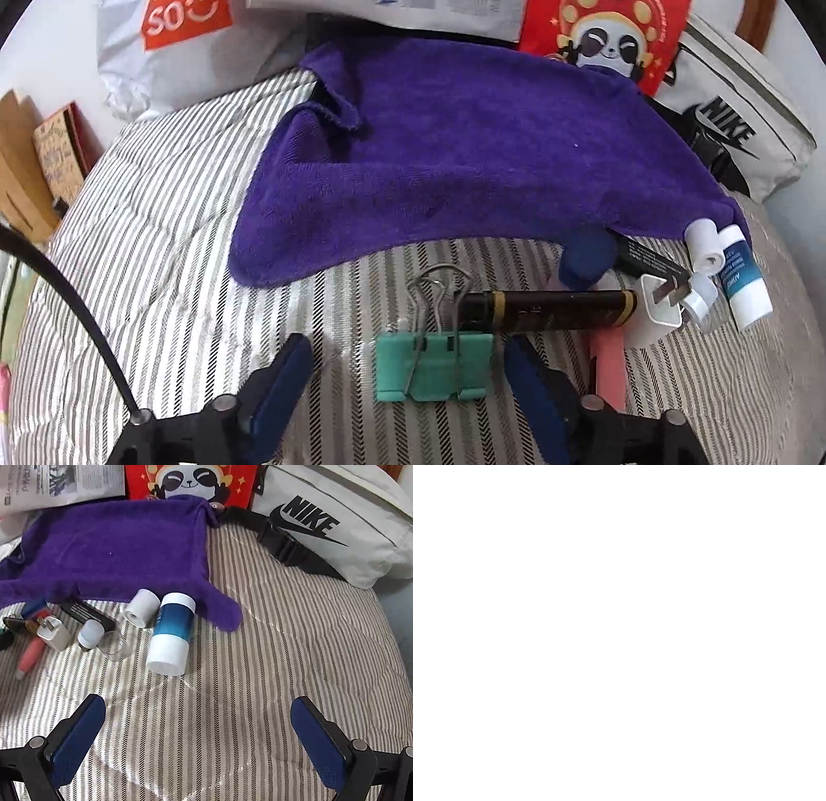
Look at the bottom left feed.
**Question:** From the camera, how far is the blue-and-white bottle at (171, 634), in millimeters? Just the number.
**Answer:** 190

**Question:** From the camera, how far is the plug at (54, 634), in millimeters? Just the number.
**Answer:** 184

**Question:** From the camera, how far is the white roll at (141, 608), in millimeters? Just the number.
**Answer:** 211

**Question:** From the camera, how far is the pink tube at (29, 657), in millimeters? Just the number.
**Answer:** 182

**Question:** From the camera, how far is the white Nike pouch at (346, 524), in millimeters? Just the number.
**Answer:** 245

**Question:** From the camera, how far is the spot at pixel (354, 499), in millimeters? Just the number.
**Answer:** 217

